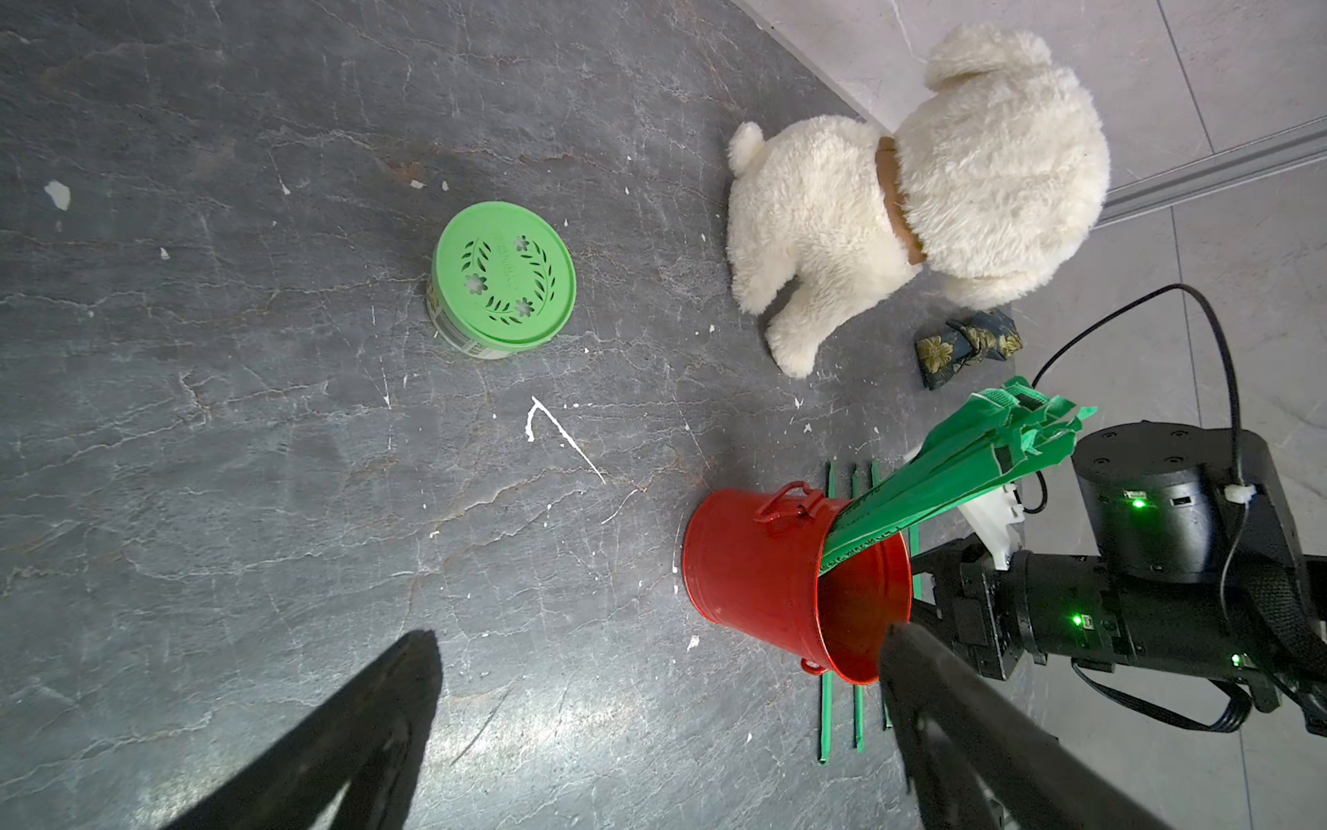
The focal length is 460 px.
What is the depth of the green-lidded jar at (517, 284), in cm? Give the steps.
Real span ~ 6.6 cm
Opposite edges: (433, 269), (575, 295)
Apparent span = sqrt((575 - 433)**2 + (295 - 269)**2) = 144 px
Distance from the camera = focal length * real span / apparent span = 460 * 6.6 / 144 = 21.1 cm
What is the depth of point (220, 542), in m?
0.194
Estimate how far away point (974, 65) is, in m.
0.268
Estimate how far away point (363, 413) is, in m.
0.227
